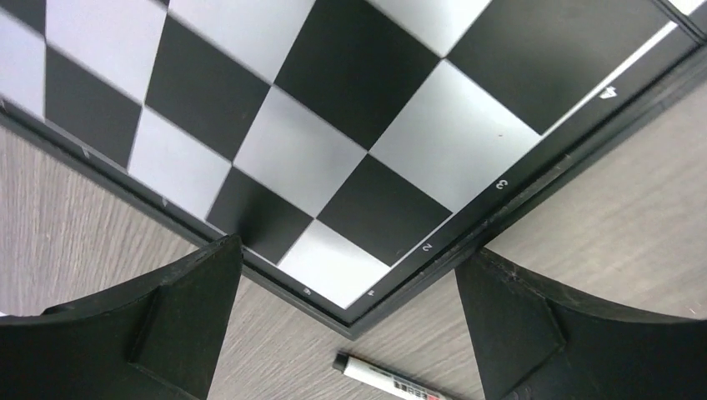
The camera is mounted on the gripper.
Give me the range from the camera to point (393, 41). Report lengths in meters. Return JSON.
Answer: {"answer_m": 0.111}
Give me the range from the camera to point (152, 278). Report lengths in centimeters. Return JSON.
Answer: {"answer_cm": 9.7}
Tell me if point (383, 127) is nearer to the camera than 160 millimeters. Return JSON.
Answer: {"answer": true}
